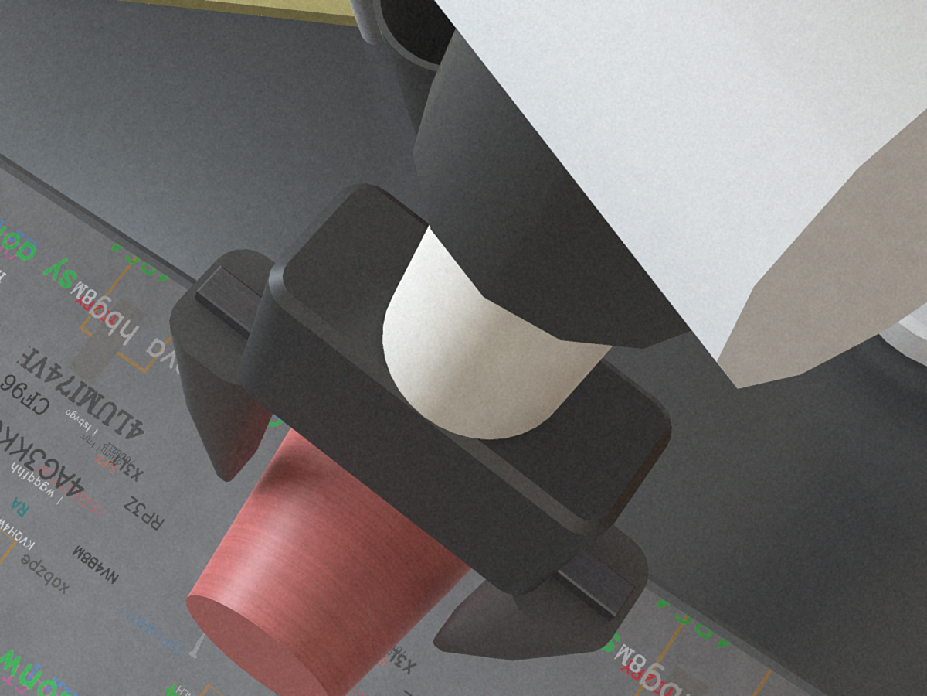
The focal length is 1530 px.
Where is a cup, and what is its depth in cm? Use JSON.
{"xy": [317, 577], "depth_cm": 44.6}
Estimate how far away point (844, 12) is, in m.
0.153
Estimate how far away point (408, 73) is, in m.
0.637
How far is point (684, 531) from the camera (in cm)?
64.2
